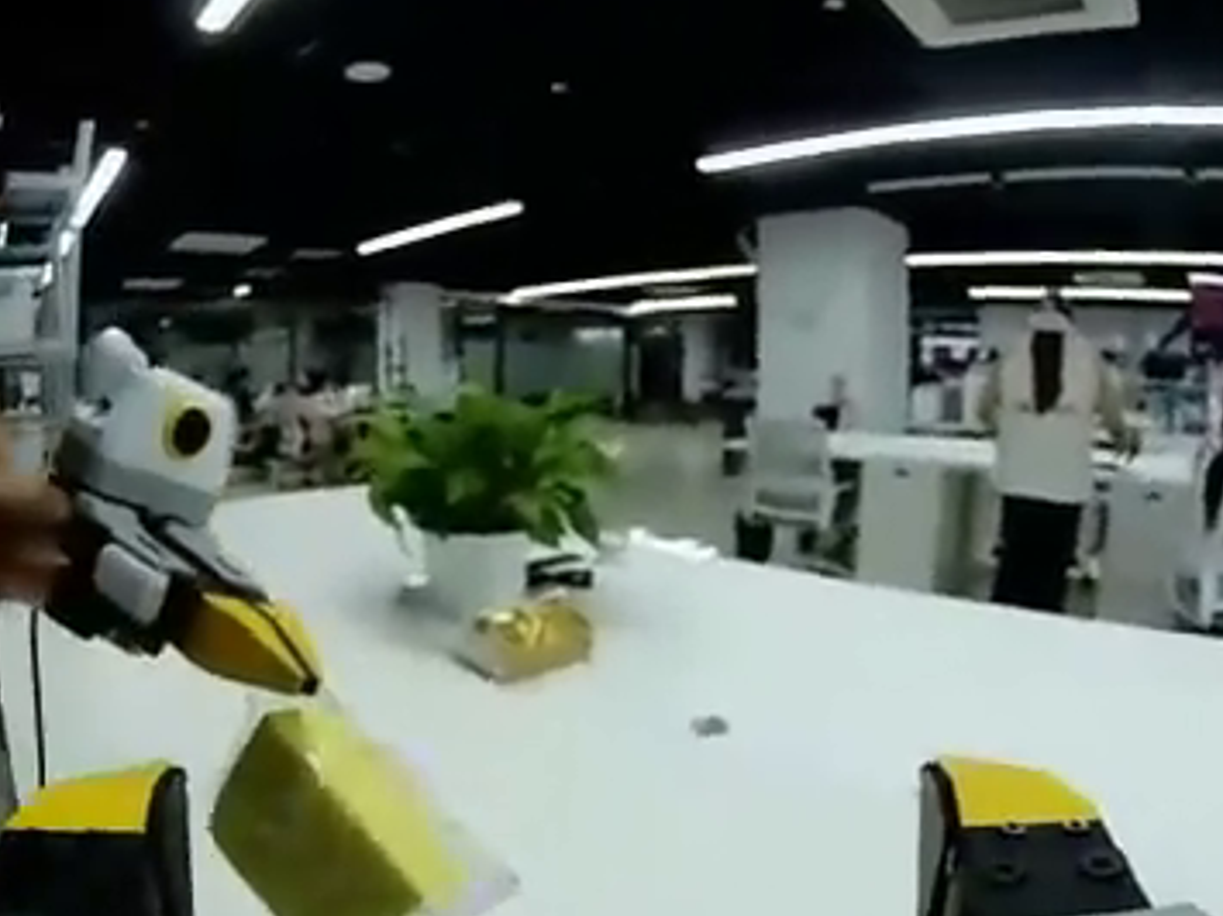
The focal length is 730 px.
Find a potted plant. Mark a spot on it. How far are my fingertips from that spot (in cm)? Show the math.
Where the fingertips would meet: at (612, 756), depth ≈ 12.8 cm
Potted plant: at (494, 476), depth ≈ 94.5 cm
Forward = object depth - fingertip depth = 94.5 - 12.8 = 81.7 cm
Right of the fingertips ≈ -8.5 cm
Down from the fingertips ≈ -3.2 cm
Total distance = √(forward² + right² + down²) = √(81.7² + (-8.5)² + (-3.2)²) = 82.2 cm
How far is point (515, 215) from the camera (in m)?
5.627
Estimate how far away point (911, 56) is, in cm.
272.7
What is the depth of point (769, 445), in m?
3.504
